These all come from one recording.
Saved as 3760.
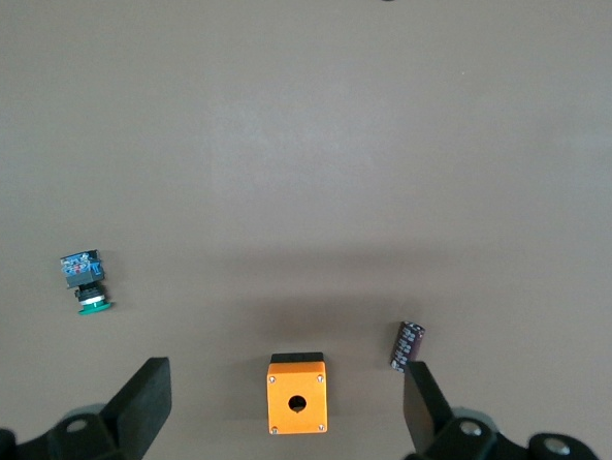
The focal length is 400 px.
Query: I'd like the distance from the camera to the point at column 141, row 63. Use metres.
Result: 0.505 metres.
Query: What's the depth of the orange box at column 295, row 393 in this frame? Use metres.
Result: 0.491 metres.
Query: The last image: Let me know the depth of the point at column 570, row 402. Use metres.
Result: 0.557 metres.
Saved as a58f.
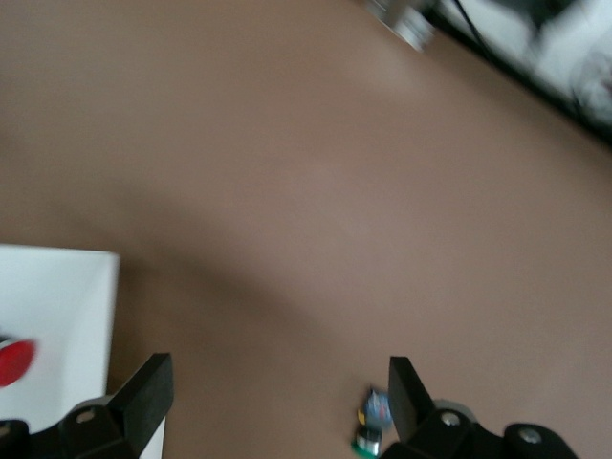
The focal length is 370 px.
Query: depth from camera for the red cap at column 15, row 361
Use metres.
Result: 0.353 metres.
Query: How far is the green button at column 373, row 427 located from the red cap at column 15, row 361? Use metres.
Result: 0.387 metres.
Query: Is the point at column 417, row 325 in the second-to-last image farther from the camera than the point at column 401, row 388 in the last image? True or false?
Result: True.
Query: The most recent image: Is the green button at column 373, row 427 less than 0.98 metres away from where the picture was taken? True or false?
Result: True.
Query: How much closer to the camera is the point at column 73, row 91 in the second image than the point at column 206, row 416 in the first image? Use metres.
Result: 0.093 metres.
